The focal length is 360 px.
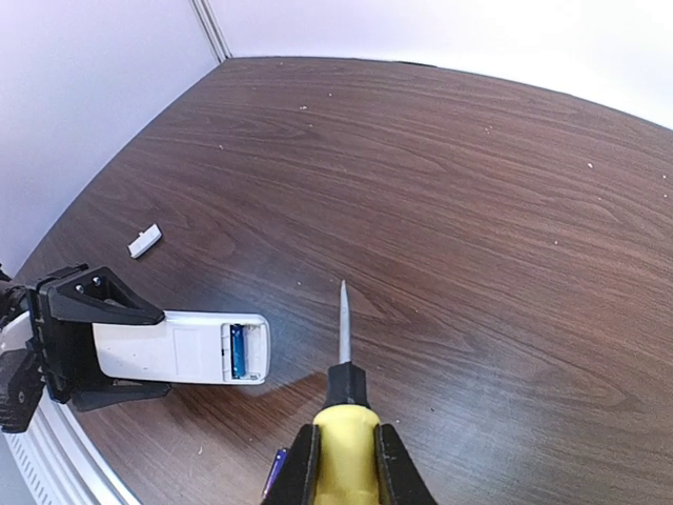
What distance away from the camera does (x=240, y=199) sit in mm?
424

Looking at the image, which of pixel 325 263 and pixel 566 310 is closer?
pixel 566 310

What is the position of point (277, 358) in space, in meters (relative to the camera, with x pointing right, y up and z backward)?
(-0.056, -0.093, -0.297)

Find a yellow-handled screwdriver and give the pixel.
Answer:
(342,395)

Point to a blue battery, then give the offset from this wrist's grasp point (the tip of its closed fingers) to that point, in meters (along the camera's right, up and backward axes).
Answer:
(237, 350), offset (-0.076, -0.017, -0.149)

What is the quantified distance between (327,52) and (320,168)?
0.360m

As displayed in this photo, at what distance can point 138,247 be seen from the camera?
0.412m

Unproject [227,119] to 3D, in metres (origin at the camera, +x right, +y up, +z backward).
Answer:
(-0.192, 0.221, -0.554)

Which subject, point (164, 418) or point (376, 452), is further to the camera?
point (164, 418)

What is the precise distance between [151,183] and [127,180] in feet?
0.244

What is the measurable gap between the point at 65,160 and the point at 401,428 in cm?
72.3

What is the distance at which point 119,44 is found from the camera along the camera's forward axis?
55.1cm

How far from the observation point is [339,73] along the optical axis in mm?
571

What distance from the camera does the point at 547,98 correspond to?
1.424 ft

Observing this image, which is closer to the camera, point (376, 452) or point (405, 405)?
point (376, 452)

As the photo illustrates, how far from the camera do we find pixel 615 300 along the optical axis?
0.842 feet

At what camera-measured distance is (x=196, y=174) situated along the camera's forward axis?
48.1cm

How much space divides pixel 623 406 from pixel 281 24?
0.808m

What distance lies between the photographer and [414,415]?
0.812ft
